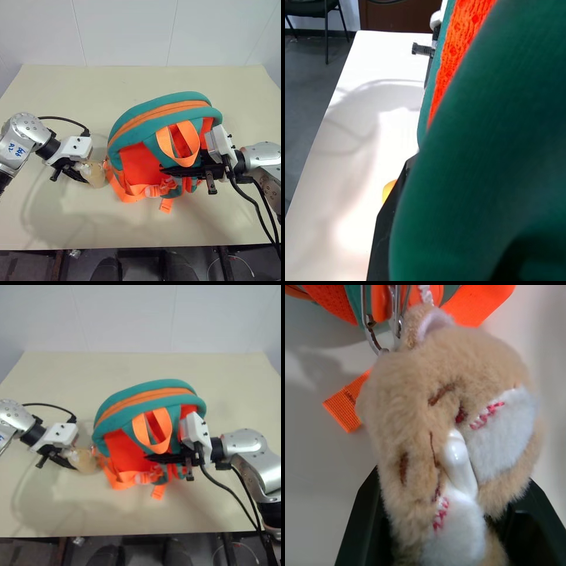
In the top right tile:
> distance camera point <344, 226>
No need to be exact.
Depth: 27 cm.
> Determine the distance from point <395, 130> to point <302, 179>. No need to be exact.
That's roughly 15 cm.
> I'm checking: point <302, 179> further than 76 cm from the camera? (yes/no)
No.
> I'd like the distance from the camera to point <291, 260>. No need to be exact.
Depth: 25 cm.
